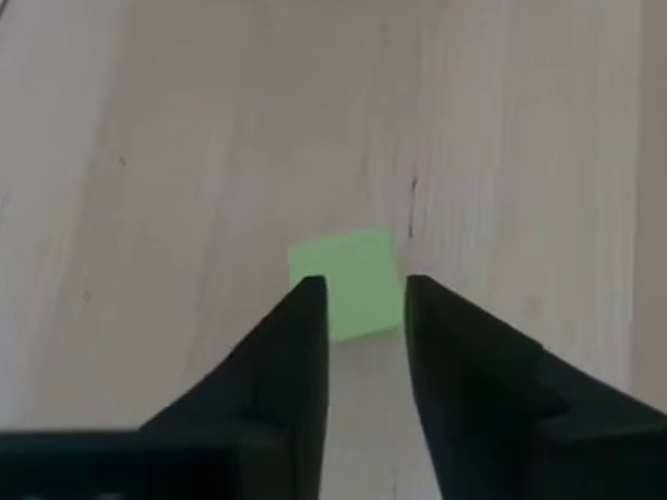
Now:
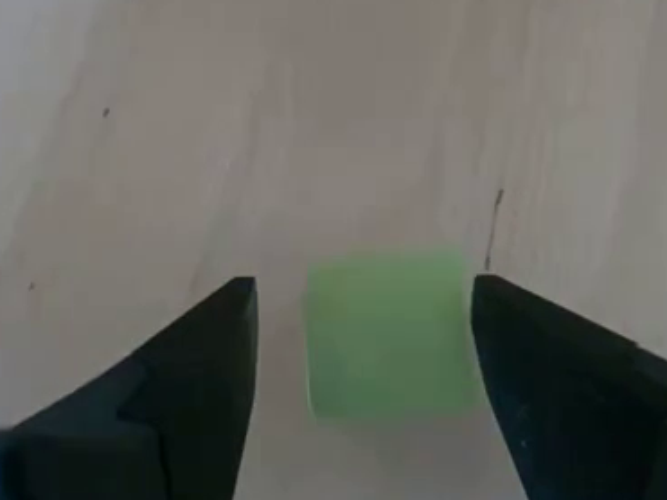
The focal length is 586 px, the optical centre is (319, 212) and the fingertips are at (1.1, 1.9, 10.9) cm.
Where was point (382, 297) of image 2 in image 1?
[336, 264]
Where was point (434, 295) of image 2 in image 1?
[372, 259]
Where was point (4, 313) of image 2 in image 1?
[68, 324]
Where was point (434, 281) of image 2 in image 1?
[372, 249]
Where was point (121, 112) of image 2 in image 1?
[132, 162]
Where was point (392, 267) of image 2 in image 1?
[341, 242]
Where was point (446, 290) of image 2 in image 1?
[381, 254]
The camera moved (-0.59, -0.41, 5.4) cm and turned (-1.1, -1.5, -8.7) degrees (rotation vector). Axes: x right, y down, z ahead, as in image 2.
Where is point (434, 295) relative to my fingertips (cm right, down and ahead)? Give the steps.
Match in image 1: (372, 259)
Lens distortion: small
With the camera's turn undone = (372, 259) rotated by (1.1, 1.5, 8.7) degrees = (380, 256)
Shift in x = 380 − 434 = -54 px
Pixels from centre = 380 − 319 = 61 px
Depth = (focal length × move right − pixels from centre × move ahead) ÷ shift = (586 × (-0.59) − 61 × 5.4) ÷ (-54) = (-345.74 − 329.4) ÷ (-54) = -675.14 ÷ (-54) = 12.5 cm
Right of the camera = (x − centre x) × depth ÷ focal length = (434 − 319) × 12.5 ÷ 586 = 2.5 cm
Down from the camera = (y − centre y) × depth ÷ focal length = (295 − 212) × 12.5 ÷ 586 = 1.8 cm
From the fingertips = (right, down, depth) − fingertips = (2.5, 1.8, 12.5) − (1.1, 1.9, 10.9) = (1.4, -0.1, 1.6) cm
Is that point where the fingertips would close? no
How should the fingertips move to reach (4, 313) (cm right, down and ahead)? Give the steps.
Match in image 1: (68, 324)
Lens distortion: small
With the camera's turn undone = (68, 324) rotated by (1.1, 1.5, 8.7) degrees = (74, 274)
Shift in x = 74 − 4 = 70 px
Pixels from centre = 74 − 319 = -245 px
Depth = (focal length × move right − pixels from centre × move ahead) ÷ shift = (586 × (-0.59) − (-245) × 5.4) ÷ 70 = (-345.74 − (-1323)) ÷ 70 = 977.26 ÷ 70 = 14.0 cm
Right of the camera = (x − centre x) × depth ÷ focal length = (4 − 319) × 14.0 ÷ 586 = -7.5 cm
Down from the camera = (y − centre y) × depth ÷ focal length = (313 − 212) × 14.0 ÷ 586 = 2.4 cm
From the fingertips = (right, down, depth) − fingertips = (-7.5, 2.4, 14.0) − (1.1, 1.9, 10.9) = (-8.6, 0.5, 3.1) cm
Is that point where the fingertips would close? no
